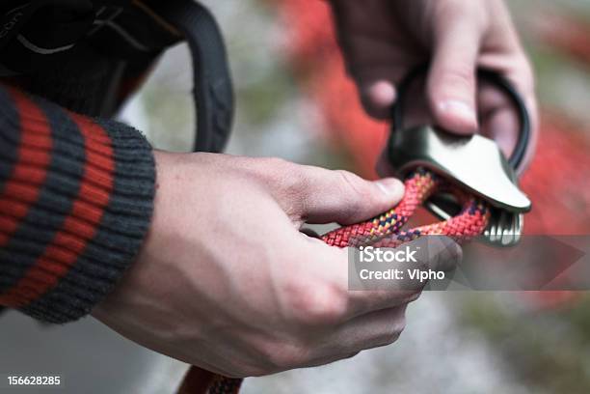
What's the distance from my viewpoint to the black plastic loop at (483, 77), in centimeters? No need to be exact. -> Estimated at 41 centimeters.
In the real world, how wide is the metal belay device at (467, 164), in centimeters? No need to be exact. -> Somewhere near 6 centimeters.
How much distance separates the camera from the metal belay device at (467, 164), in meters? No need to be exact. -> About 0.35 meters.
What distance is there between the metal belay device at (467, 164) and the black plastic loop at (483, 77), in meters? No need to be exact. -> Roughly 0.07 meters in a straight line.
